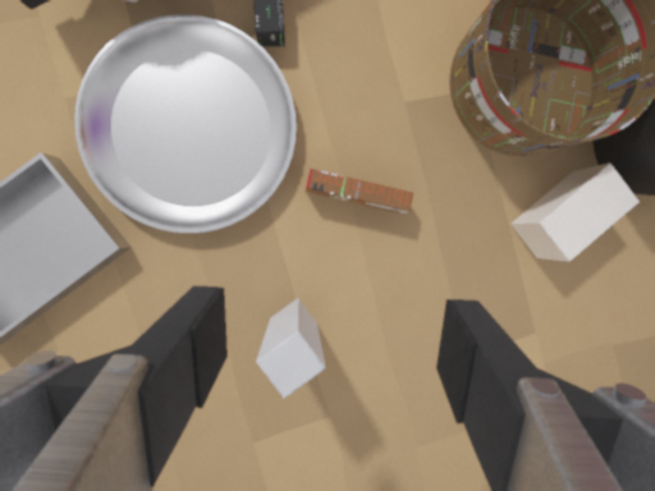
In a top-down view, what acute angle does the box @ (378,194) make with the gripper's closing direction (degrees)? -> 10
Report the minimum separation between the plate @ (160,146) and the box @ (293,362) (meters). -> 0.067
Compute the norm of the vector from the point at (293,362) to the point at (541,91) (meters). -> 0.260
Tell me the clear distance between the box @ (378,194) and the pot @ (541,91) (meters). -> 0.065
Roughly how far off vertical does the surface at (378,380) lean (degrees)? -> 90
